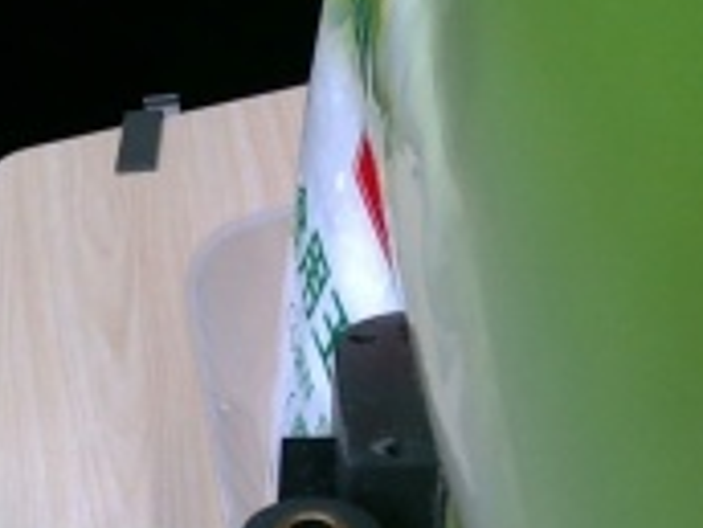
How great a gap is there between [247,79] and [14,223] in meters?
0.606

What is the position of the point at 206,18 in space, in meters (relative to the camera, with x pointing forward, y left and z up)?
(0.950, 0.154, 0.258)

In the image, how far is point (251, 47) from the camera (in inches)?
38.75

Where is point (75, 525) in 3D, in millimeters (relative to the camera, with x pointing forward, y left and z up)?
(338, 108, -102)

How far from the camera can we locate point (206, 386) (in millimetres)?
271

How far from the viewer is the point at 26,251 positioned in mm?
431

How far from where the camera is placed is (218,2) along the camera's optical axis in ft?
3.077

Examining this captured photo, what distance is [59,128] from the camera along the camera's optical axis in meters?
1.032

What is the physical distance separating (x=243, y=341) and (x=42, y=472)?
11.8 centimetres

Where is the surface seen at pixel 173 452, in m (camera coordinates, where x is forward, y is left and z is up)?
(0.356, 0.073, -0.077)

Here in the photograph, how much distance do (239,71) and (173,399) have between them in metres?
0.692

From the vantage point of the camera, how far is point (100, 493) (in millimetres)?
347

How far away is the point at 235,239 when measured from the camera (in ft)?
1.004

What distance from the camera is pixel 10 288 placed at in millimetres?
417

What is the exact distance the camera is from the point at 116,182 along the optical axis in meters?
0.456
